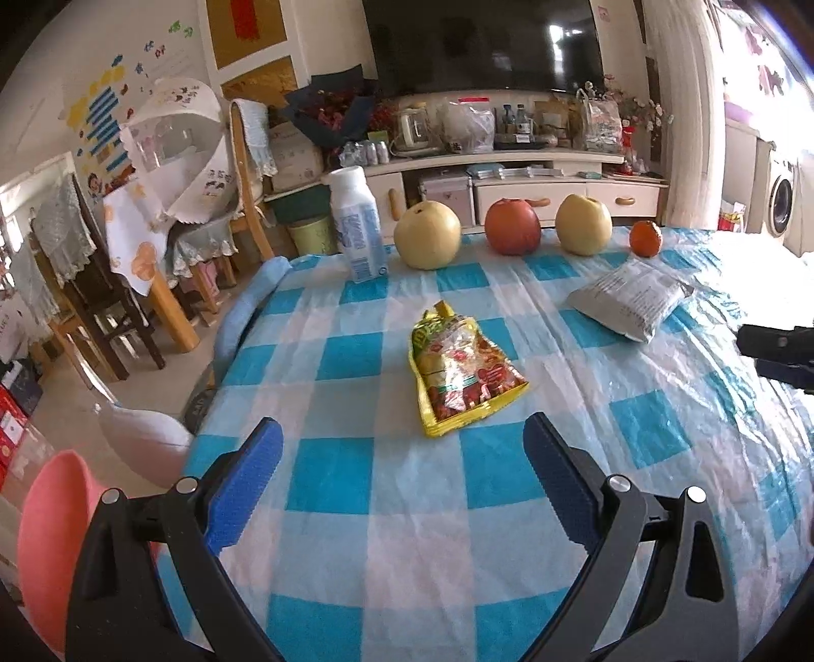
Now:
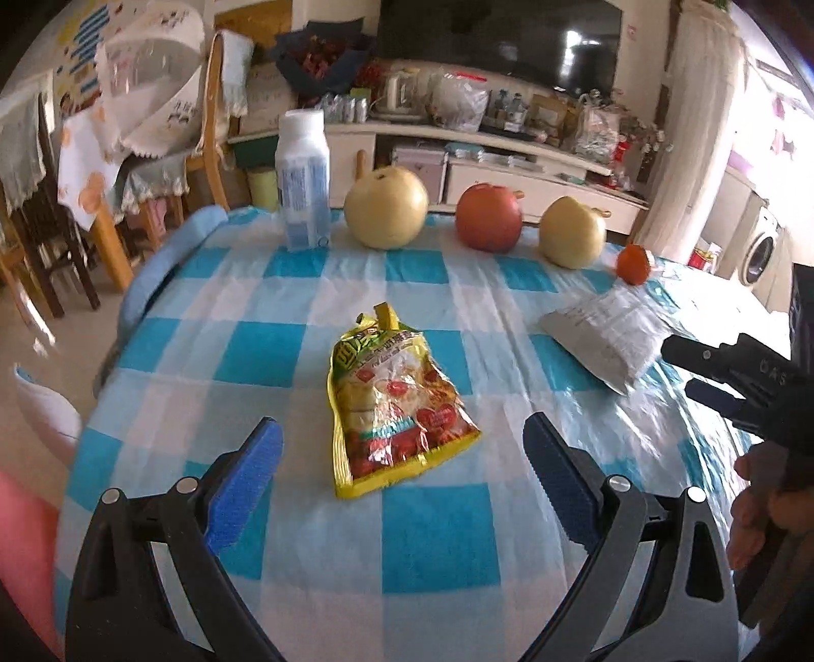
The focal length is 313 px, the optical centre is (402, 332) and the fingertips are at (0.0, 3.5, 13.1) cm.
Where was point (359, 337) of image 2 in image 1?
[428, 324]
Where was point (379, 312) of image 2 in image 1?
[439, 308]
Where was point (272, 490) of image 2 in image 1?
[375, 445]
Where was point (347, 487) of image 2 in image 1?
[433, 426]
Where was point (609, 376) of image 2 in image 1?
[629, 330]
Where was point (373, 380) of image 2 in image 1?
[442, 350]
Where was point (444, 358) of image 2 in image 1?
[493, 336]
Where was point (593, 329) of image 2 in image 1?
[610, 296]
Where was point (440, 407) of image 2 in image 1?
[494, 366]
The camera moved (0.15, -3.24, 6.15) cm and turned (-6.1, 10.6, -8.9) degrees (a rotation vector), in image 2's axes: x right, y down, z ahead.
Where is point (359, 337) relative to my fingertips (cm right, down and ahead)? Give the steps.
In image 1: (428, 324)
Lens distortion: small
Without the rotation = (428, 324) rotated by (6.1, -10.6, 8.9) degrees = (374, 290)
Shift in y = 290 - 337 = -47 px
Pixels from centre = 290 - 332 = -42 px
Depth = (focal length * move down - pixels from centre * move ahead) / shift = (313 * (-3.24) - (-42) * 6.15) / (-47) = (-1014.12 - (-258.3)) / (-47) = -755.82 / (-47) = 16.1 cm
Right of the camera = (x - centre x) * depth / focal length = (359 - 402) * 16.1 / 313 = -2.2 cm
Down from the camera = (y - centre y) * depth / focal length = (337 - 332) * 16.1 / 313 = 0.3 cm
Offset = (right, down, depth) - fingertips = (-2.2, 0.3, 16.1) - (0.0, 3.5, 13.1) = (-2.2, -3.2, 3.0) cm
Between the fingers? no
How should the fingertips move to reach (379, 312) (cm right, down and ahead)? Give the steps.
In image 1: (439, 308)
Lens distortion: small
Without the rotation = (439, 308) rotated by (6.1, -10.6, 8.9) degrees = (387, 276)
Shift in y = 276 - 312 = -36 px
Pixels from centre = 276 - 332 = -56 px
Depth = (focal length * move down - pixels from centre * move ahead) / shift = (313 * (-3.24) - (-56) * 6.15) / (-36) = (-1014.12 - (-344.4)) / (-36) = -669.72 / (-36) = 18.6 cm
Right of the camera = (x - centre x) * depth / focal length = (379 - 402) * 18.6 / 313 = -1.4 cm
Down from the camera = (y - centre y) * depth / focal length = (312 - 332) * 18.6 / 313 = -1.2 cm
Offset = (right, down, depth) - fingertips = (-1.4, -1.2, 18.6) - (0.0, 3.5, 13.1) = (-1.4, -4.7, 5.5) cm
Between the fingers? no
